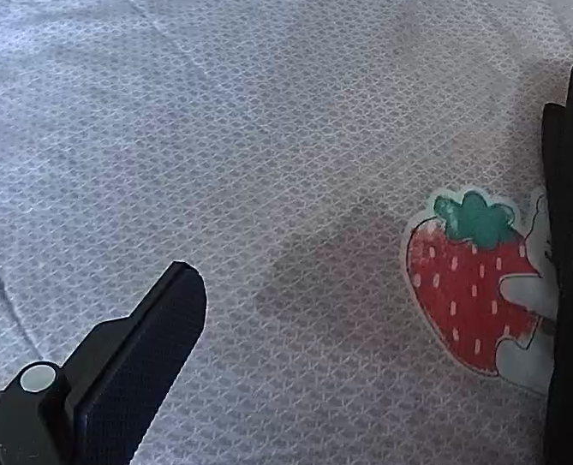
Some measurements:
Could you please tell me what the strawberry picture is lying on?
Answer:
The pale patterned fabric.
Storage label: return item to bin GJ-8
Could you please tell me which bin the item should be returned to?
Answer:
Bin GJ-8.
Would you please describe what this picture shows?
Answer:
A strawberry-shaped cutout with a red body and green leaves lies on pale patterned fabric, with dark gripper parts visible at the edges.
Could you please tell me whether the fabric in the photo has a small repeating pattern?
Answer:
Yes, it does.
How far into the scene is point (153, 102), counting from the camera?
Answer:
Around 8.6 inches.
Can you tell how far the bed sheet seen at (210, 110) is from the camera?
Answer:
Around 8.6 inches.
